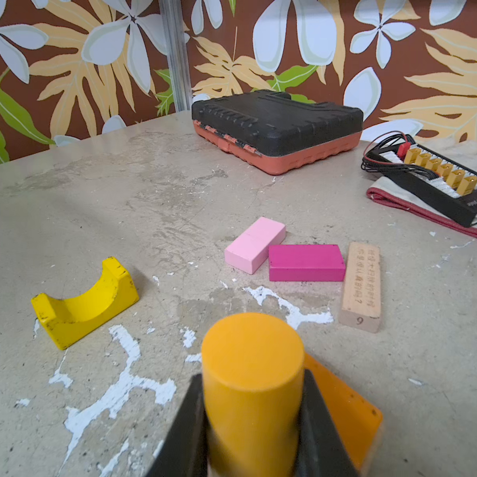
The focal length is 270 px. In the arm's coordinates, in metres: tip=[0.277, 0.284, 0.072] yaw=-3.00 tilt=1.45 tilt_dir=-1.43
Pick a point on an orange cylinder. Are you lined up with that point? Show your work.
Orange cylinder: at (253, 355)
Going straight down, the gripper lands at: (241, 390)
Error right in the picture: about 0.004 m
Error up in the picture: about -0.006 m (measured in the arm's xy plane; from this camera angle, the point appears above the landing spot)
Picture right, in the arm's axes = (cos(yaw), sin(yaw)) = (cos(-3.00), sin(-3.00)) = (-0.990, -0.141)
Picture up, in the arm's axes = (-sin(yaw), cos(yaw)) = (0.141, -0.990)
Move = error right * picture right + error up * picture up = 0.004 * (-0.990, -0.141) + (-0.006) * (0.141, -0.990) = (-0.005, 0.005) m
New position = tip + move = (0.277, 0.284) + (-0.005, 0.005) = (0.272, 0.289) m
Distance to move = sqrt((-0.005)^2 + 0.005^2) = 0.007 m
Lined up (within 0.02 m)? 0.007 < 0.02, so yes
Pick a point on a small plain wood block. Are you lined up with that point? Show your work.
Small plain wood block: at (362, 297)
Going straight down, the gripper lands at: (241, 390)
Error right in the picture: about 0.083 m
Error up in the picture: about 0.083 m
Picture right, in the arm's axes = (cos(yaw), sin(yaw)) = (cos(-3.00), sin(-3.00)) = (-0.990, -0.141)
Picture up, in the arm's axes = (-sin(yaw), cos(yaw)) = (0.141, -0.990)
Move = error right * picture right + error up * picture up = 0.083 * (-0.990, -0.141) + 0.083 * (0.141, -0.990) = (-0.070, -0.094) m
New position = tip + move = (0.277, 0.284) + (-0.070, -0.094) = (0.207, 0.190) m
Distance to move = sqrt((-0.070)^2 + (-0.094)^2) = 0.117 m
Lined up (within 0.02 m)? 0.117 >= 0.02, so no
